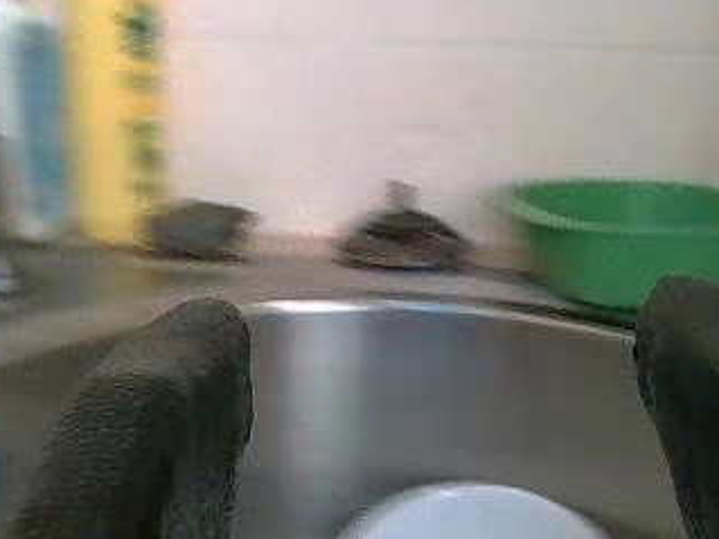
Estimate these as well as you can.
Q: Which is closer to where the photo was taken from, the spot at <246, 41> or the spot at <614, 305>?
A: spot at <614, 305>
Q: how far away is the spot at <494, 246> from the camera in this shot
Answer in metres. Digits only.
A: 0.556
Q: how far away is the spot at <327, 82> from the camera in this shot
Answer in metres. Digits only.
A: 0.559
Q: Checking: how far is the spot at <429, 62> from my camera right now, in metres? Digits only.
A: 0.554
